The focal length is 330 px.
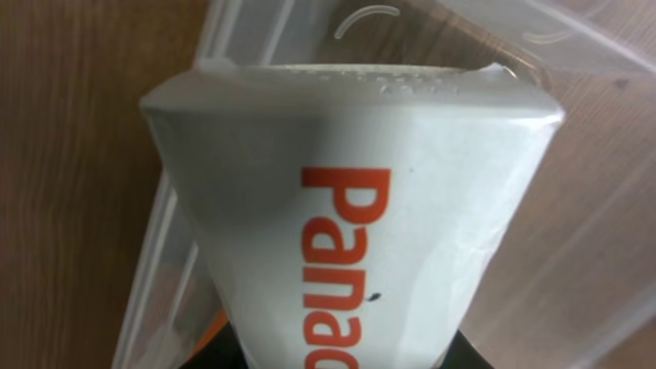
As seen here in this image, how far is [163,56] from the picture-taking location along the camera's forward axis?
181 mm

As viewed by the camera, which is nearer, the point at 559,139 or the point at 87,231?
the point at 559,139

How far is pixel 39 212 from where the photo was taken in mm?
235

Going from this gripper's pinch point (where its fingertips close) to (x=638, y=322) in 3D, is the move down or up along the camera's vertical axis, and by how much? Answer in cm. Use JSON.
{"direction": "down", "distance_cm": 5.0}

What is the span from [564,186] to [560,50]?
7.0cm

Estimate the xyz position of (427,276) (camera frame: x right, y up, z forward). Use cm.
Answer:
(1.8, -1.6, 5.8)

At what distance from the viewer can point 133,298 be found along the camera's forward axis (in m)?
0.25

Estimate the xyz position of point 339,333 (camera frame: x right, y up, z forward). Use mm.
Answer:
(3, -28, 62)

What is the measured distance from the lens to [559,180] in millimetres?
176

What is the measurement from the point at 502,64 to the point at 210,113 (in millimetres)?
158

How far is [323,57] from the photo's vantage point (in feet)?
0.56

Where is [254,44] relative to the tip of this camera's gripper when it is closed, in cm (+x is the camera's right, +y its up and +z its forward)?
(-3.6, 10.7, 7.7)

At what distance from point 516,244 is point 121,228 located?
25.4cm

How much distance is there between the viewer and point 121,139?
0.20 m

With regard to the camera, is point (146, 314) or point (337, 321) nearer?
point (337, 321)

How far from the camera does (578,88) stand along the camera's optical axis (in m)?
0.16

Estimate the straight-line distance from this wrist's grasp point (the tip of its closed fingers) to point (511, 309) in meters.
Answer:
0.17

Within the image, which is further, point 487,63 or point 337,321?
point 487,63

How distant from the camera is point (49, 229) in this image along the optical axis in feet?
0.78

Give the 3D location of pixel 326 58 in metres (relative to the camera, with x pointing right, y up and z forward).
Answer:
(0.001, 0.063, 0.170)

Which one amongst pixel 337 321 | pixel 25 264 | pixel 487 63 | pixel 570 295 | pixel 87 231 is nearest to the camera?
pixel 337 321

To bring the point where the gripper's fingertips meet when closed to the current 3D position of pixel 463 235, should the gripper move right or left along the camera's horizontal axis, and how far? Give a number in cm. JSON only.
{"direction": "right", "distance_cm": 2.4}

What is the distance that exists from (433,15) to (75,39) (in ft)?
0.63

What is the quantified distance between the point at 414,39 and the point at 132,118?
165 mm

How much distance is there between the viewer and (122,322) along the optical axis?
26.4 centimetres

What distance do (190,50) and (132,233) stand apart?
0.13 meters

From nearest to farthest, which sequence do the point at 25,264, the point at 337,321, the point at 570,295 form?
1. the point at 337,321
2. the point at 570,295
3. the point at 25,264
